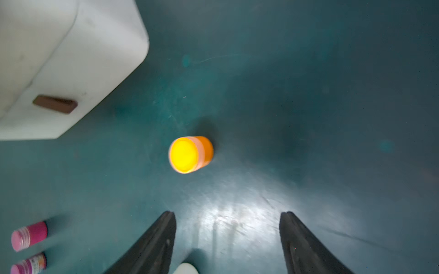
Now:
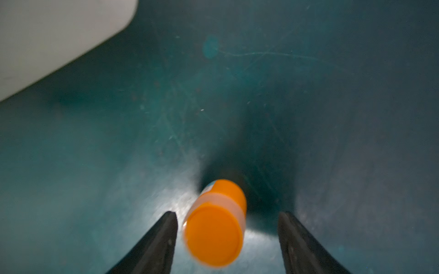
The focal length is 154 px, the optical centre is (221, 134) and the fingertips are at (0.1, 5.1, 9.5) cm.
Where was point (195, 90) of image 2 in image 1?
[180, 87]
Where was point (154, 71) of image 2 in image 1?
[158, 80]
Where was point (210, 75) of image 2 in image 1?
[187, 76]
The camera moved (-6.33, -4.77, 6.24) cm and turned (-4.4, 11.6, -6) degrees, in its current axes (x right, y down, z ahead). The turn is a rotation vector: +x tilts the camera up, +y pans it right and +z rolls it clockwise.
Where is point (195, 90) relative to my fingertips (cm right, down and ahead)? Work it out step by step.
In image 1: (180, 87)
Lens distortion: small
Without the rotation = (180, 87) rotated by (4.4, -11.6, 6) degrees = (149, 63)
Shift in x = 149 - 195 = -46 px
Pixels from centre = 149 - 221 = -72 px
Depth = (focal length × move right - pixels from centre × move ahead) / shift = (154 × (-6.33) - (-72) × 6.24) / (-46) = (-974.82 - (-449.28)) / (-46) = -525.54 / (-46) = 11.4 cm
Right of the camera ≈ -1.9 cm
Down from the camera ≈ -3.0 cm
From the fingertips = (right, down, depth) - fingertips = (-1.9, -3.0, 11.4) - (0.1, 5.1, 9.5) = (-2.0, -8.1, 1.9) cm
Would the fingertips close on that exact spot? no
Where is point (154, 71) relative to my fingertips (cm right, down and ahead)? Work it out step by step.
In image 1: (158, 80)
Lens distortion: small
Without the rotation = (158, 80) rotated by (4.4, -11.6, 6) degrees = (123, 50)
Shift in x = 123 - 154 = -31 px
Pixels from centre = 123 - 221 = -98 px
Depth = (focal length × move right - pixels from centre × move ahead) / shift = (154 × (-6.33) - (-98) × 6.24) / (-31) = (-974.82 - (-611.52)) / (-31) = -363.3 / (-31) = 11.7 cm
Right of the camera ≈ -5.1 cm
Down from the camera ≈ -4.5 cm
From the fingertips = (right, down, depth) - fingertips = (-5.1, -4.5, 11.7) - (0.1, 5.1, 9.5) = (-5.2, -9.6, 2.2) cm
Would the fingertips close on that exact spot? no
